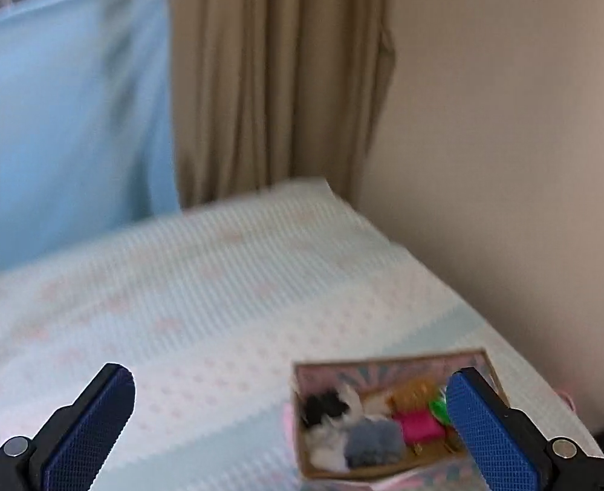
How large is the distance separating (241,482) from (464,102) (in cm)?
86.7

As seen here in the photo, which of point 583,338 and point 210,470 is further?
point 583,338

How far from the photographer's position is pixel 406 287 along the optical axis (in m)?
0.788

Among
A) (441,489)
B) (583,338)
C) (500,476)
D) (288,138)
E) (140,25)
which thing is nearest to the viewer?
(500,476)

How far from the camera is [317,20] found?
2.799 feet

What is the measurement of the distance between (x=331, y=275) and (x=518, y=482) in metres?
0.733

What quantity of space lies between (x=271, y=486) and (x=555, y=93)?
845 millimetres

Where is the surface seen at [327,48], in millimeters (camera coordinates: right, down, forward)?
(71, -531, 910)

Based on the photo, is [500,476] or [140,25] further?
[140,25]

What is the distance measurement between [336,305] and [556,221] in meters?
0.497

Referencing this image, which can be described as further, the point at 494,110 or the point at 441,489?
the point at 494,110

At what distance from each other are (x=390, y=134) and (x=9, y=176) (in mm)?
1059

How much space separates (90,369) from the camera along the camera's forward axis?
0.559m

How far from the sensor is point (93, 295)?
669 mm

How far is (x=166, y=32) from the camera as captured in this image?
2.693ft

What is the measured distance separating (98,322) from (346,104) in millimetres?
865

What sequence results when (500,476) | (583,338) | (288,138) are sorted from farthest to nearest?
(288,138)
(583,338)
(500,476)

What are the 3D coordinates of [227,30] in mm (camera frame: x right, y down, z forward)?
(-157, -464, 700)

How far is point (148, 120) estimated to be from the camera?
36.86 inches

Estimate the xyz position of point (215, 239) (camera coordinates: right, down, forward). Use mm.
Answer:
(-191, -15, 817)

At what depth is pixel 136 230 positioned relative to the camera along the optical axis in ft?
2.632

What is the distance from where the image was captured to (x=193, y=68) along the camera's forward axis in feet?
2.466

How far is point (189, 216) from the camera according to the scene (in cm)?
84.1
